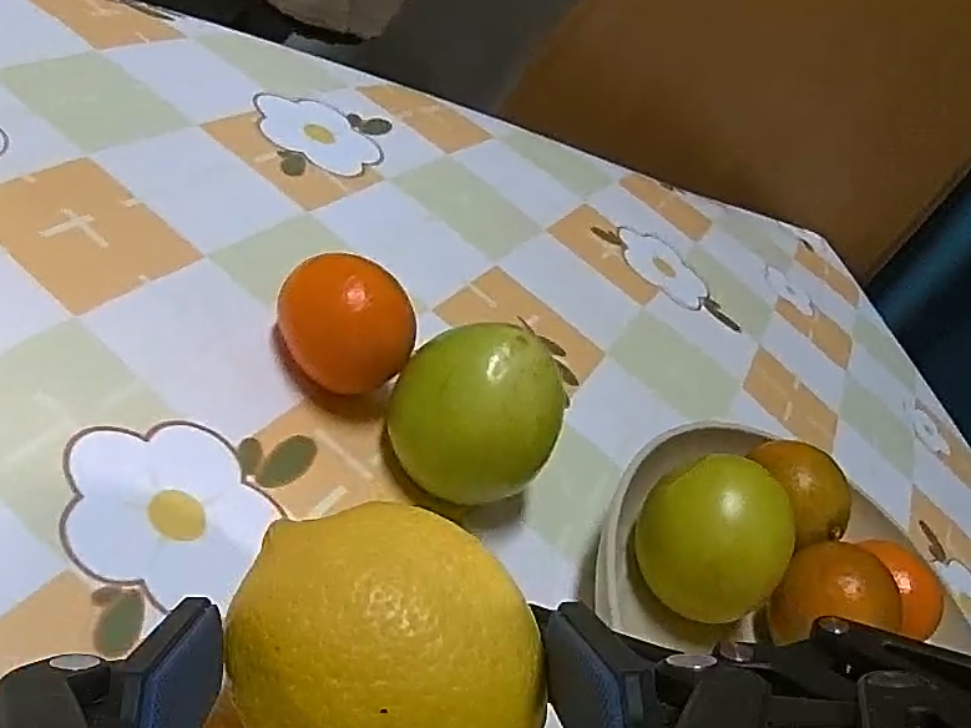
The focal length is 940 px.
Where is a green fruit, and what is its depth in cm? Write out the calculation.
Location: (480, 404)
Edge pixels: (476, 323), (476, 504)
Span in pixels = 504 - 323 = 181 px
Real span ≈ 4.6 cm
Distance = focal length * real span / span in pixels = 940 * 4.6 / 181 = 23.9 cm
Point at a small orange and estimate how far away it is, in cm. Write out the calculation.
Location: (342, 308)
Edge pixels: (301, 265), (389, 378)
Span in pixels = sqrt((389 - 301)^2 + (378 - 265)^2) = 143 px
Real span ≈ 3.9 cm
Distance = focal length * real span / span in pixels = 940 * 3.9 / 143 = 25.6 cm
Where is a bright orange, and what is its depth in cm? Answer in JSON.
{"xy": [834, 579], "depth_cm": 24.6}
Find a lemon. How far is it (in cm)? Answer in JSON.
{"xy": [377, 628], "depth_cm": 14.0}
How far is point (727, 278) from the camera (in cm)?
46.5
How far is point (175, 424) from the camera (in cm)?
22.7
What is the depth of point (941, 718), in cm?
8.1
